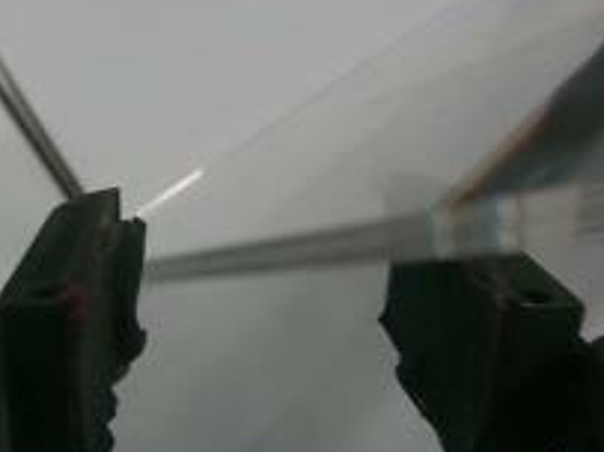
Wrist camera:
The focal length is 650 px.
**does the point at (450, 10) sit further than 9 in away from the lens
Yes or no?**
yes

**What's the distance to the point at (343, 286) from the camera position? A rough figure will do.**
approx. 7 in

**The point at (81, 108) further away than the point at (548, 307)? Yes or no?**
yes

**Estimate, in the real 3D scene, the distance from the point at (233, 224) to the point at (343, 435). A rough figure will do.**
approx. 3 in

**Which is closer: the point at (343, 435), the point at (233, 224)?**
the point at (343, 435)

**i need the depth for the point at (40, 435)
A rough figure will do.**
approx. 3 in

**Give an estimate of the distance between the point at (343, 286) and the point at (548, 307). A rough figure will do.**
approx. 4 in

